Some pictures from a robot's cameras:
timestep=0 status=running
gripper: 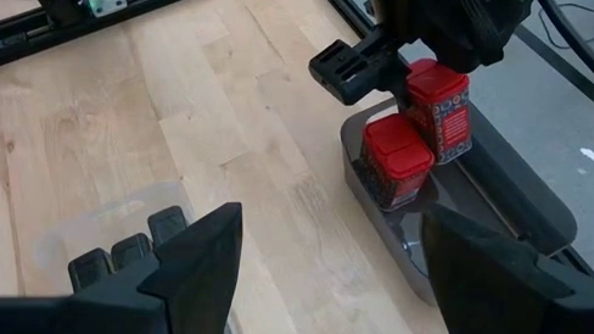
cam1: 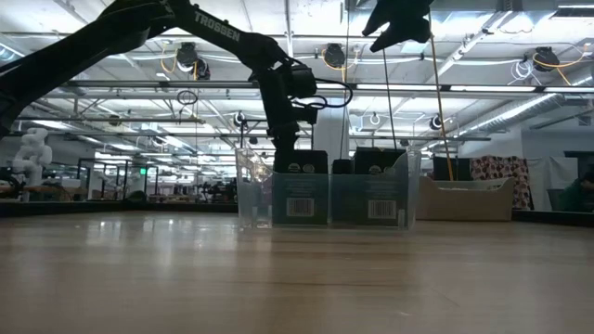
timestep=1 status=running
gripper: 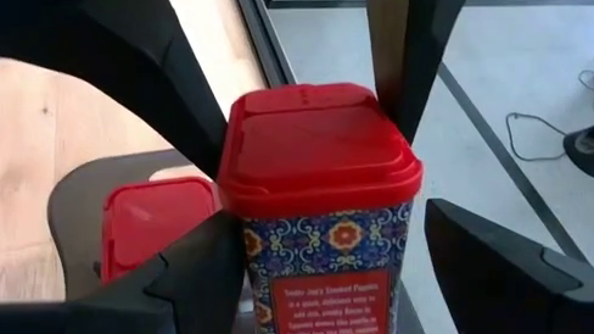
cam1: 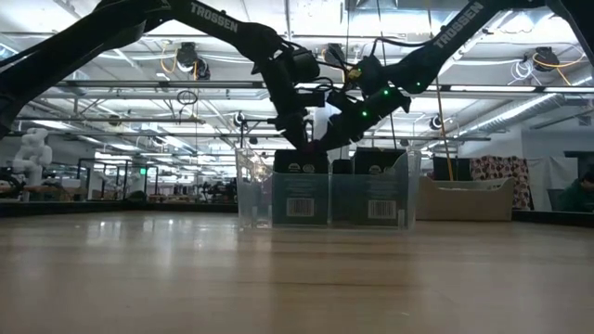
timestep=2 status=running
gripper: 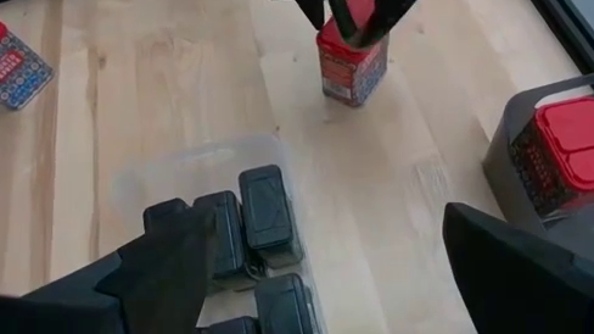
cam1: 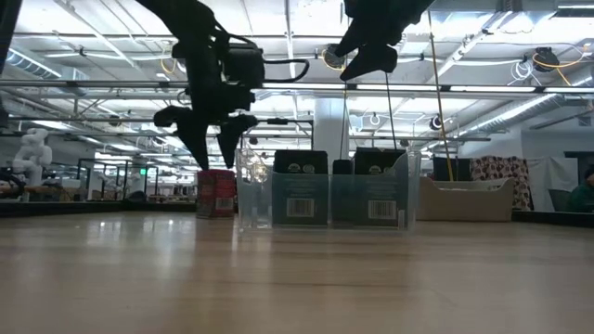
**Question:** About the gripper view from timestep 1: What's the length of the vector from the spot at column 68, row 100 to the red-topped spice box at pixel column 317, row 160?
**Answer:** Estimated: 0.268 m.

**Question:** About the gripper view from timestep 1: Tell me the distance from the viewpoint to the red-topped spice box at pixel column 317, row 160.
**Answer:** Somewhere near 0.087 m.

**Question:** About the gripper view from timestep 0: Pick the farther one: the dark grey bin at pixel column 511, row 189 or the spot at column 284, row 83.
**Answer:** The spot at column 284, row 83 is farther.

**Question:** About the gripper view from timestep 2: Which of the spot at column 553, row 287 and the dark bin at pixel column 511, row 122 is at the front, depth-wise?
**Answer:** The spot at column 553, row 287 is nearer the lens.

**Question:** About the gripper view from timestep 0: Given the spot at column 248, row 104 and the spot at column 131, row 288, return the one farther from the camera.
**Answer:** The spot at column 248, row 104 is the farther one.

